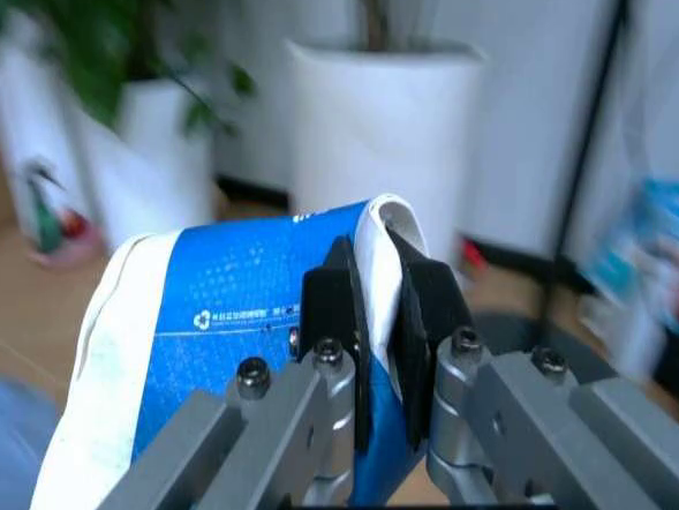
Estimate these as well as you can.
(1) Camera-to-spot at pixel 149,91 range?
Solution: about 97.0 cm
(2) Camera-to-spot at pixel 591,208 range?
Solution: about 103.5 cm
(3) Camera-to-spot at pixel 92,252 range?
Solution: about 121.6 cm
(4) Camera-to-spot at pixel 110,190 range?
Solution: about 104.3 cm
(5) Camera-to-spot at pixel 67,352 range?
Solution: about 88.8 cm
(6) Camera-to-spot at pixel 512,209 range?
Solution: about 113.0 cm
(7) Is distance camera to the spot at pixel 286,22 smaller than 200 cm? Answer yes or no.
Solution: yes
